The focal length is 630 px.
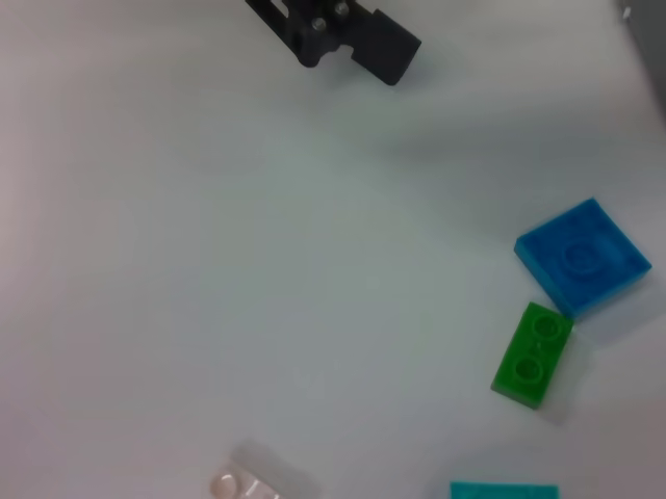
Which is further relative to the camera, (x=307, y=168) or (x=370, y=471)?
(x=307, y=168)

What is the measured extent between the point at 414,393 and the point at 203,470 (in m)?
0.074

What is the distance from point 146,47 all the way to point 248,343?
153 mm

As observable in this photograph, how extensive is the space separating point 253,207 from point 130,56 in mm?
102

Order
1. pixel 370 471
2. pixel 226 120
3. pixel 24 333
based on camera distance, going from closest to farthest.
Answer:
pixel 370 471 < pixel 24 333 < pixel 226 120

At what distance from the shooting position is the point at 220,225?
0.248 m

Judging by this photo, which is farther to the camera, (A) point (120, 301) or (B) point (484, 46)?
(B) point (484, 46)

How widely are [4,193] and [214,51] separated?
10.8cm

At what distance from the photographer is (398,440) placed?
0.207 meters

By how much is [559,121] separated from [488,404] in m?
0.117

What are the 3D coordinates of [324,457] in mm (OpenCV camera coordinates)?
(-5, 68, 207)

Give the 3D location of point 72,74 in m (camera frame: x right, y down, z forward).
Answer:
(-0.122, -0.081, 0.289)

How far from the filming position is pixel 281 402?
0.216 metres

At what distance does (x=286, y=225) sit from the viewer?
0.245 metres

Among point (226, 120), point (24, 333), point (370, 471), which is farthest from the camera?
point (226, 120)

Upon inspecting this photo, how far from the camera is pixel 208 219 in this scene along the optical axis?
24.9 cm

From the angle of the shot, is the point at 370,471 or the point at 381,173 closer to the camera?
the point at 370,471

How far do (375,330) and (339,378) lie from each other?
21 millimetres

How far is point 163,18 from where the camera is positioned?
298 mm

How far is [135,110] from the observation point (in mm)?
276

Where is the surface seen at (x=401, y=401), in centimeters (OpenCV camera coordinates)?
(2.1, 5.0, 21.2)

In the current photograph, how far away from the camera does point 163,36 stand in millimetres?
293

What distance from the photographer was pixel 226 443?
21.2 cm
